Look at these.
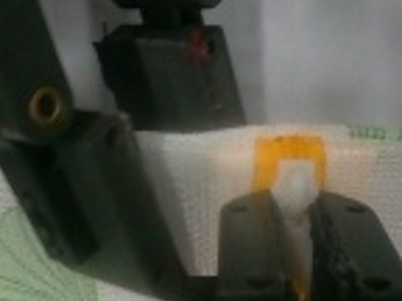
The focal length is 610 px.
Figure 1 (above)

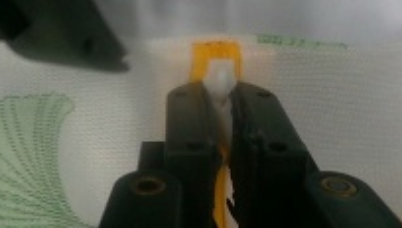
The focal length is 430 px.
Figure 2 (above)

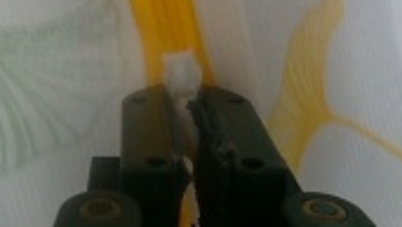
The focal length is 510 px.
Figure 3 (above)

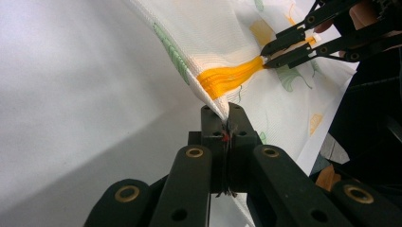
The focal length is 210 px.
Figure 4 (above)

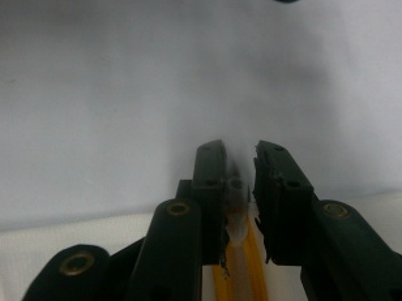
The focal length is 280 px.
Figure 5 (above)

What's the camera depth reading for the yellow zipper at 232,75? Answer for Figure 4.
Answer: Approx. 7.4 inches
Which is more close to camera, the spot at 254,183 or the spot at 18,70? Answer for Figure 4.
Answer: The spot at 254,183
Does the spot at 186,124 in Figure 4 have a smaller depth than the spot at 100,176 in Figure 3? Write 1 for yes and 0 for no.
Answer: 0
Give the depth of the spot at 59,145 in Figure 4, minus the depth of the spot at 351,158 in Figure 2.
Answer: -1.2 inches
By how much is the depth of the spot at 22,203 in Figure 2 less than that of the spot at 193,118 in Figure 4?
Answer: 1.3 inches
